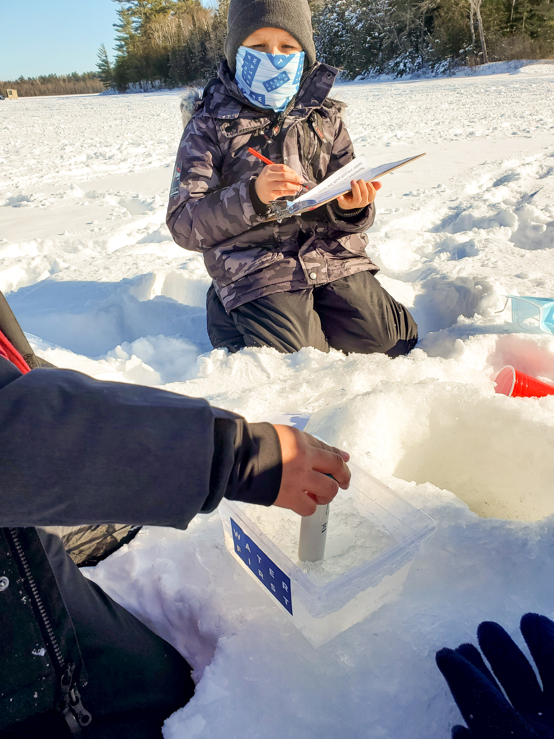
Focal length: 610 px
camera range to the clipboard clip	103 centimeters
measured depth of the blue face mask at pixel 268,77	113 centimeters
